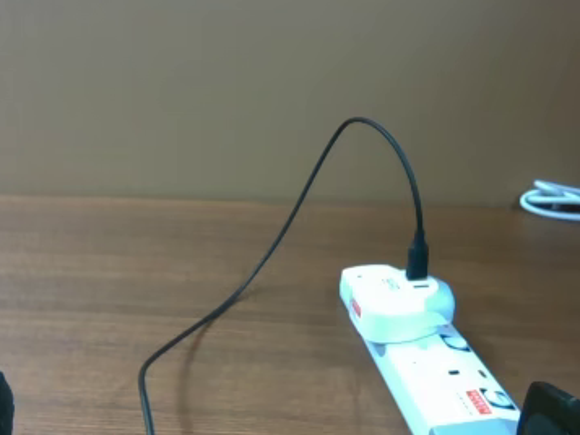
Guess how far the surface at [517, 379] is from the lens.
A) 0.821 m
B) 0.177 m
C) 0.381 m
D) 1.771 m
C)
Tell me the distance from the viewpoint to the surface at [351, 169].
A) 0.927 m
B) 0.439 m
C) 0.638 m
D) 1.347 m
C)
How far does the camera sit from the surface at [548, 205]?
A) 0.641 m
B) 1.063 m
A)
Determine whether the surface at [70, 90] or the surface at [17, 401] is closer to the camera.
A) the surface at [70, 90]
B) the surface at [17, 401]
B)
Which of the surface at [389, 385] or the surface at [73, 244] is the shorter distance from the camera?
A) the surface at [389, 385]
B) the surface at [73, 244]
A)
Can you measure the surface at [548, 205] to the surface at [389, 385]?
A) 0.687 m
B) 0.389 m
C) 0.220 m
B)
